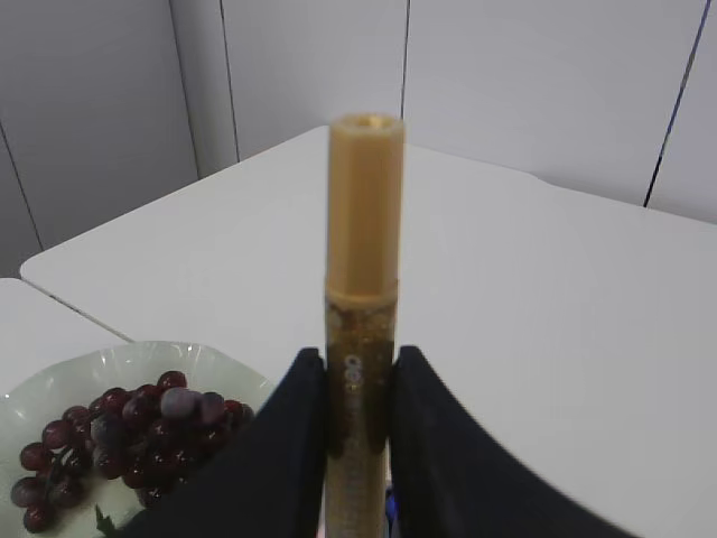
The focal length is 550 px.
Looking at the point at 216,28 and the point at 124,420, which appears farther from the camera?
the point at 216,28

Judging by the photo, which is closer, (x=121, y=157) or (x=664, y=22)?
(x=664, y=22)

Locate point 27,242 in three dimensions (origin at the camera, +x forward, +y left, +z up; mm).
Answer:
(1039, 625, 10)

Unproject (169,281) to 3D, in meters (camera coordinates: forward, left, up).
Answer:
(0.606, 0.210, -0.037)

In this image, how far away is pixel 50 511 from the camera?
359mm

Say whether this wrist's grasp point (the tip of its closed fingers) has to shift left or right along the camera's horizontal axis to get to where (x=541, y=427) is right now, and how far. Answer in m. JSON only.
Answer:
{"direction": "right", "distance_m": 0.144}

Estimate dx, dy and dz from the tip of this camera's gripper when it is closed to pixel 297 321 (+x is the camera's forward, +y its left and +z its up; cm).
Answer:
(42.7, 6.2, -4.7)

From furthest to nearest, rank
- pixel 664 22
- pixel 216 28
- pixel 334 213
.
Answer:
pixel 216 28 > pixel 664 22 > pixel 334 213

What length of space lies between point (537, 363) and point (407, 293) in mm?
152

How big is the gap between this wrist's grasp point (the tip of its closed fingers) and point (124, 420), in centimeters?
26.4

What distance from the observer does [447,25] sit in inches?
32.39

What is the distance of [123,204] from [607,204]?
3.142 ft

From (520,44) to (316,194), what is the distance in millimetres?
356

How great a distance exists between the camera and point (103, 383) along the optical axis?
0.421 meters

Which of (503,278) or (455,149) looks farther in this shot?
(455,149)

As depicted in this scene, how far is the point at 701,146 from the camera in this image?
2.309 feet

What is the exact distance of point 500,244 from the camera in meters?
0.671

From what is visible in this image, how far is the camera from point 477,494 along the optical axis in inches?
2.64

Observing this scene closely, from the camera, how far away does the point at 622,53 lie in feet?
2.328

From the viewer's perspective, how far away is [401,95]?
920 mm

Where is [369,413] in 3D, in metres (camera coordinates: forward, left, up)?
(0.108, -0.002, -0.032)

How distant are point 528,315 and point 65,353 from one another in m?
0.443

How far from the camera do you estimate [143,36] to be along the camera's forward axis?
1111mm

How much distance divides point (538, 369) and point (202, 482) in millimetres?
463

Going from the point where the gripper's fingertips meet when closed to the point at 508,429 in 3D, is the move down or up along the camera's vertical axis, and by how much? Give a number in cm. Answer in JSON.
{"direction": "down", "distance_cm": 11.7}

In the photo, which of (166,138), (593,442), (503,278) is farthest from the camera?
(166,138)

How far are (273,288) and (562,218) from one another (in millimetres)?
394
